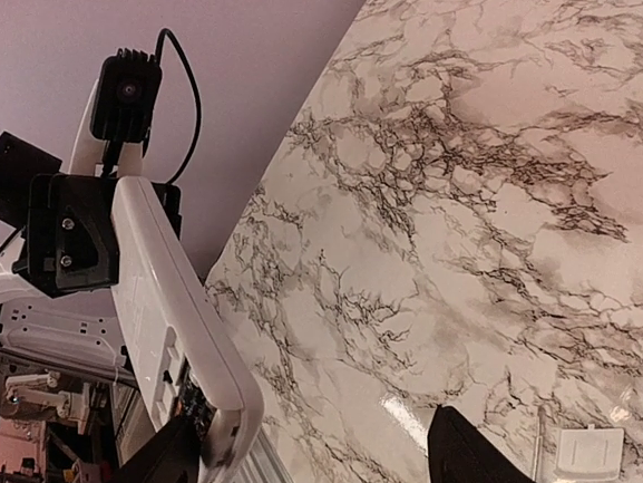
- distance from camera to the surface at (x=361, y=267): 42 cm
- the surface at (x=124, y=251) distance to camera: 14 cm
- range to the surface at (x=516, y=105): 32 cm
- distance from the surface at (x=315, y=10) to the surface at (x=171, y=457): 76 cm
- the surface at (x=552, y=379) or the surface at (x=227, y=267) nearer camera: the surface at (x=552, y=379)
